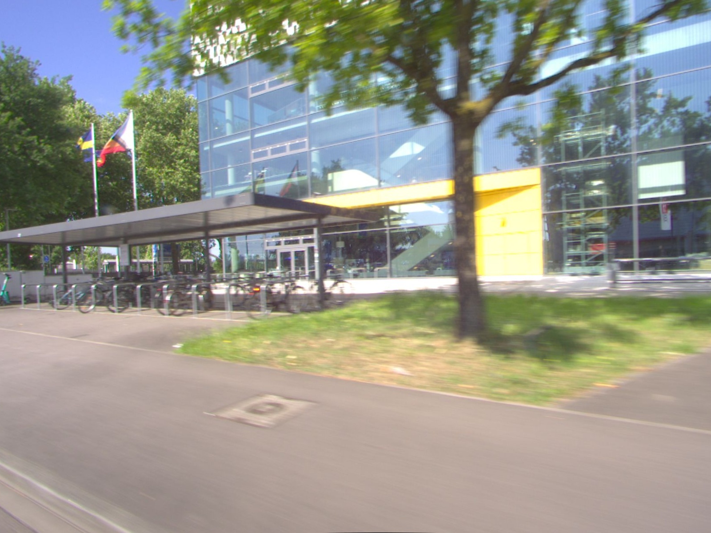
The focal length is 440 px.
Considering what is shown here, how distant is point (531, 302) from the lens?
408 inches

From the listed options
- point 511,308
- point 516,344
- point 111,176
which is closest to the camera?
point 516,344

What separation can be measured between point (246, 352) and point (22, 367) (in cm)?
324

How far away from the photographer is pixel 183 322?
10.6 m

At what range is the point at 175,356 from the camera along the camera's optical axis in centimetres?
696

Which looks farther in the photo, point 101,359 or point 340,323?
point 340,323

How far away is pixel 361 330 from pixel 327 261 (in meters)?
4.58

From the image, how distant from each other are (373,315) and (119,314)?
7918 mm

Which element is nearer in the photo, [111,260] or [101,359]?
[101,359]

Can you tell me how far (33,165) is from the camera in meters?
18.6

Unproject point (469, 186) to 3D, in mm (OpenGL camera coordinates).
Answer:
(1752, 1167, -6587)

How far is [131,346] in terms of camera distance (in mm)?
7909

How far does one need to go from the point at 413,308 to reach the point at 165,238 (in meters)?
11.2

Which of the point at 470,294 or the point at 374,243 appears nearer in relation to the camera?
the point at 470,294

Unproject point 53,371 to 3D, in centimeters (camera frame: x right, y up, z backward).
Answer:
(-421, -141, -630)

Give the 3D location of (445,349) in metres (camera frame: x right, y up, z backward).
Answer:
(1.28, -1.13, -6.10)

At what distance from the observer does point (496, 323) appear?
7820 mm

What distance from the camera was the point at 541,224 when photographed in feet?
68.2

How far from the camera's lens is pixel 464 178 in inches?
259

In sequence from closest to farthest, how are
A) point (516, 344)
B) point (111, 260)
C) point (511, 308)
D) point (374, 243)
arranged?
point (516, 344) → point (511, 308) → point (374, 243) → point (111, 260)

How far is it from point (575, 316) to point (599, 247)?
12899 mm

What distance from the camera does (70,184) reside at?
2126 centimetres

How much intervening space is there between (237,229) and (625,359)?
1223cm
